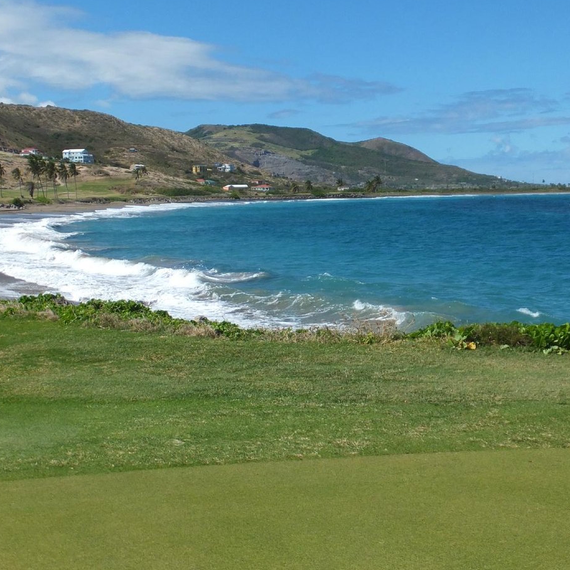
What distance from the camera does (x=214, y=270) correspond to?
38.9m

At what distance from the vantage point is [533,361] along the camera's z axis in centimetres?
1438

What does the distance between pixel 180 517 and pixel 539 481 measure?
3.40 meters

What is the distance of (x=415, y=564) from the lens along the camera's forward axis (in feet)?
18.6

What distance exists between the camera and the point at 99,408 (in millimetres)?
10806

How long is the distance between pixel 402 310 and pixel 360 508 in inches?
764

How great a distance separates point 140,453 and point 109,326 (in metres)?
9.57

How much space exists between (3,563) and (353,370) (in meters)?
8.52

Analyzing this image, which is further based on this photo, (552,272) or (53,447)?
(552,272)

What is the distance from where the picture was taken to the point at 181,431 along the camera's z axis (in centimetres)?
947

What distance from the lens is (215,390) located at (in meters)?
12.0

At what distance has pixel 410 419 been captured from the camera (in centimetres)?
1013

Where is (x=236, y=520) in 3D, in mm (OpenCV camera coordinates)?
(-405, 1951, 6550)

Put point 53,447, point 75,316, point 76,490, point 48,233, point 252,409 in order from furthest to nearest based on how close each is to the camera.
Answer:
point 48,233, point 75,316, point 252,409, point 53,447, point 76,490

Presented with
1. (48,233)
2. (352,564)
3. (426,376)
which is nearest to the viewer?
(352,564)

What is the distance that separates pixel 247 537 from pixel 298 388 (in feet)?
19.8

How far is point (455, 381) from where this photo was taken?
12.6 meters

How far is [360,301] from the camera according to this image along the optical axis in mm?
28077

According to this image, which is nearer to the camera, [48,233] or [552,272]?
[552,272]

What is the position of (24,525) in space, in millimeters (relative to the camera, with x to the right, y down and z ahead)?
(-2146, 1980, 6474)

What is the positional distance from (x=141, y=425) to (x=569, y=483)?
5.03m

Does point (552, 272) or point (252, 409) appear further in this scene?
point (552, 272)

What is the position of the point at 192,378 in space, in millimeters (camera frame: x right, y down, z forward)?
(-1515, 1525, 12839)
